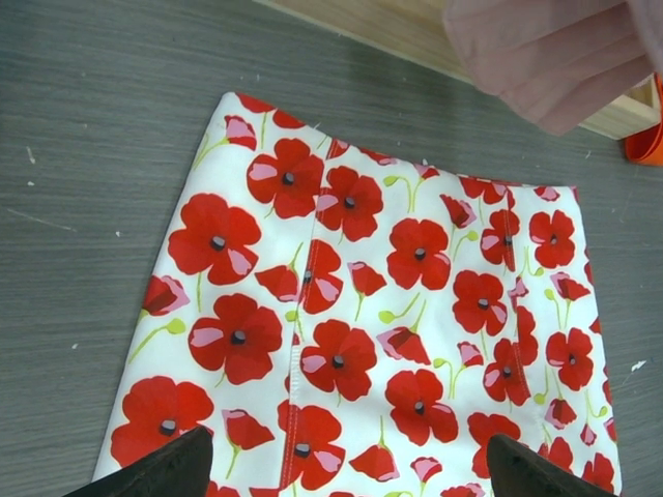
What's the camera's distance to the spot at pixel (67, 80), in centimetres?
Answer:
26.7 centimetres from the camera.
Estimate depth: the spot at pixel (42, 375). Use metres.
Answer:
It's roughly 0.272 metres from the lens.
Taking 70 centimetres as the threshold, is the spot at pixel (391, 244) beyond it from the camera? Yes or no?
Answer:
No.
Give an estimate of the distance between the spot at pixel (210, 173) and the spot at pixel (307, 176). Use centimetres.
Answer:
About 6.1 centimetres.
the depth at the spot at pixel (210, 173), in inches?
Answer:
10.9 inches, roughly.
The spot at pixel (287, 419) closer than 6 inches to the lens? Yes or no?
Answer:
No.
